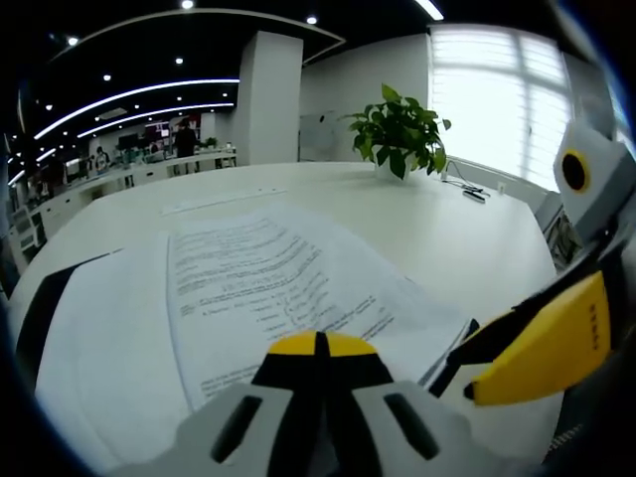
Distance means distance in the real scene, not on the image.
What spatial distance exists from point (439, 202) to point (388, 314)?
1.600ft

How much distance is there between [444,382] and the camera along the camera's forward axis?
9.0 centimetres

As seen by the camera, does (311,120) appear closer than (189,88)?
Yes

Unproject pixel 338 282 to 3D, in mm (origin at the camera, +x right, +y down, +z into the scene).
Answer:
(14, 36, 167)

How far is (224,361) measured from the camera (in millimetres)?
94

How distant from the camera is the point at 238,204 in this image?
14.90 inches

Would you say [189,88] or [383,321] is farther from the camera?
[189,88]

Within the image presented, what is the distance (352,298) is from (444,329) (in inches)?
2.88

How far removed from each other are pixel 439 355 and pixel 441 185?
91.4cm

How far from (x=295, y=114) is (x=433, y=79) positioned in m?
1.916

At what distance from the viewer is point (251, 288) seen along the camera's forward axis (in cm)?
15.5

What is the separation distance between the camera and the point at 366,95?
237.7cm

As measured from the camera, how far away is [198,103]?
4.586m

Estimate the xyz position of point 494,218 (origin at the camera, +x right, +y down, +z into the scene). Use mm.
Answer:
(486, -57, 434)

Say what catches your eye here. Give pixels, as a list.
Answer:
- potted plant [398,129]

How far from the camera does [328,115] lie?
283.2cm

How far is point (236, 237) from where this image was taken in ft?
0.765

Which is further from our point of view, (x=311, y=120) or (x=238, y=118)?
(x=311, y=120)
